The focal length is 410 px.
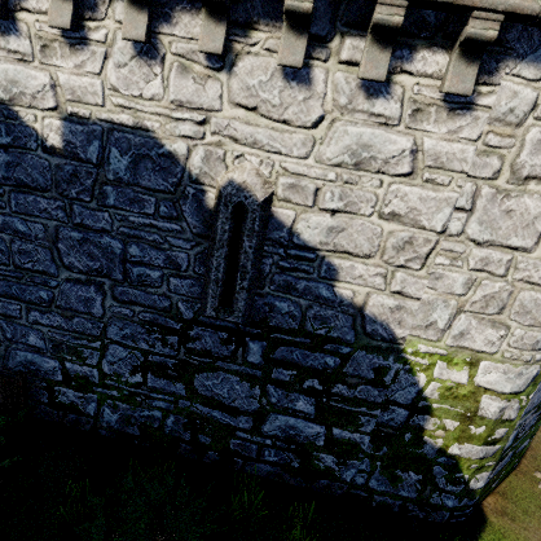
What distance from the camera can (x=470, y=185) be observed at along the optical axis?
5485 mm

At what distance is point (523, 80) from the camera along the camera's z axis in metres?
4.91

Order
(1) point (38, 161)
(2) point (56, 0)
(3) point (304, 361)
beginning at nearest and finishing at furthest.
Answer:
(2) point (56, 0), (1) point (38, 161), (3) point (304, 361)

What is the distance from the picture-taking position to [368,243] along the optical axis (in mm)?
5976

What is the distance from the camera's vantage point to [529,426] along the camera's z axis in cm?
828

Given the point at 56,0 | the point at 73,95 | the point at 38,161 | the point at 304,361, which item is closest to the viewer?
the point at 56,0

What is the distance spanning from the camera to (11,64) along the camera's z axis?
541cm

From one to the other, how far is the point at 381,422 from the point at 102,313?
16.7ft

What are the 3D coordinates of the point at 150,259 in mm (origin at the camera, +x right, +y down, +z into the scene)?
(-1915, -183, 6484)

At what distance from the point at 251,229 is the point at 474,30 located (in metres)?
3.51

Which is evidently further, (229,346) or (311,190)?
(229,346)

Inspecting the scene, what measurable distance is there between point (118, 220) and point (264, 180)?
7.84ft

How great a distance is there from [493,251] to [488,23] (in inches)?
112

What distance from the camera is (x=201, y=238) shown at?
623 centimetres

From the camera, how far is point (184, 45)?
5096 millimetres

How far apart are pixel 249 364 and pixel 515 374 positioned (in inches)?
161

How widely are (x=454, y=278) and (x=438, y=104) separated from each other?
95.5 inches

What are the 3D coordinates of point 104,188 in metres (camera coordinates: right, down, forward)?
(-2.52, -1.25, 6.05)

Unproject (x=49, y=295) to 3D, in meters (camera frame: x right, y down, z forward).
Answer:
(-3.84, 0.43, 7.01)

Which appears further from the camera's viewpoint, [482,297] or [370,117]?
[482,297]

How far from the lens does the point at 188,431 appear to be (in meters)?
7.96

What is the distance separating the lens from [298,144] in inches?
216

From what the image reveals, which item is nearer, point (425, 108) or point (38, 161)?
point (425, 108)
